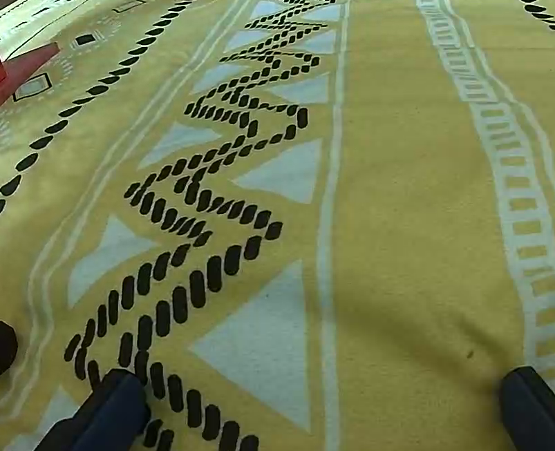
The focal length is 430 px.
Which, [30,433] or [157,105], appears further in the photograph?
[157,105]

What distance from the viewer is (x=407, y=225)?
4.90 inches

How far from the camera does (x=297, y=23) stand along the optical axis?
297 mm

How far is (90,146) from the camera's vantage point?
0.211 m

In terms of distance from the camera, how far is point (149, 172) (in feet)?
0.582

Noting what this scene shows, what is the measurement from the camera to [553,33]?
223 mm

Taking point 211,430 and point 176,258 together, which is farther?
point 176,258

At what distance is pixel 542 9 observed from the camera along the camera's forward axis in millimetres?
257

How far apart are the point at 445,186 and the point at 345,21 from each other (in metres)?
0.202

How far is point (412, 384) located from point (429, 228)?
0.166 feet

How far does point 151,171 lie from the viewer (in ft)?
0.585

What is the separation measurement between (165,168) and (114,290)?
0.066 metres

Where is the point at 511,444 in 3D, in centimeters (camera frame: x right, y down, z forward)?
(5.0, 4.8, 7.3)

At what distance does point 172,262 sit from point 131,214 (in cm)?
3.7

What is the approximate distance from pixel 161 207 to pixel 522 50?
220 millimetres

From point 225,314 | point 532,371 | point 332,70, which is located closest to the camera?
point 532,371

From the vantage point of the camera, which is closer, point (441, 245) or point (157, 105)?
point (441, 245)

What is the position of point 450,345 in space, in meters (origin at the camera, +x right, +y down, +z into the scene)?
(0.042, 0.029, 0.094)

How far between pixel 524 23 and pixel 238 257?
26.4 cm

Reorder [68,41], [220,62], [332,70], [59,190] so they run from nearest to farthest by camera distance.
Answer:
[59,190] → [332,70] → [220,62] → [68,41]

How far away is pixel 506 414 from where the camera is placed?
77 millimetres

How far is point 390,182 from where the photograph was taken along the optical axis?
140mm

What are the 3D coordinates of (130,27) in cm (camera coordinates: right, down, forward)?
(-15.2, -20.1, 38.0)
